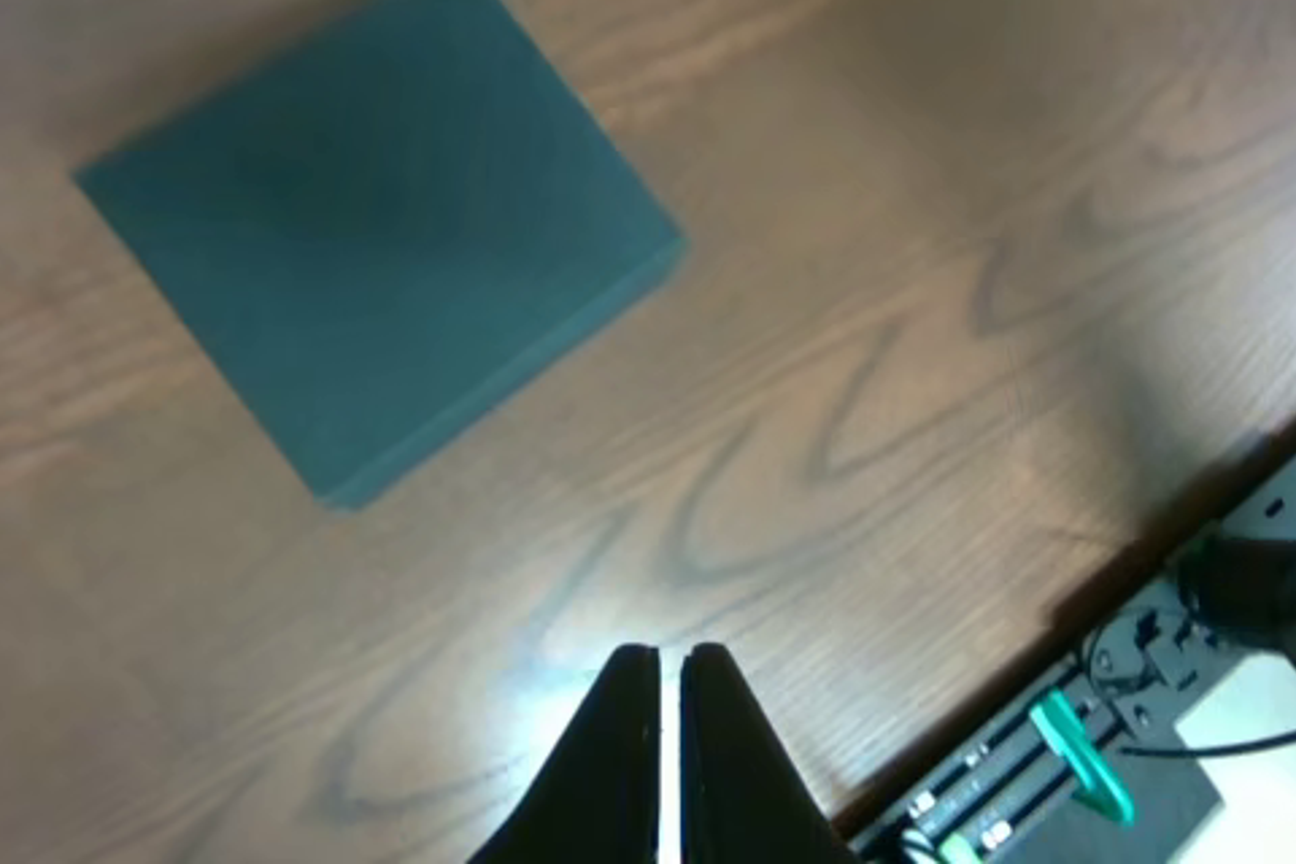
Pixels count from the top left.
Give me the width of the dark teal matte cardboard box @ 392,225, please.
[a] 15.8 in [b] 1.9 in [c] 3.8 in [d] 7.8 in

d

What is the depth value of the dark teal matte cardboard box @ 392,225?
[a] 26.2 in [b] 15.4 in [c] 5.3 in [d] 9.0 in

b

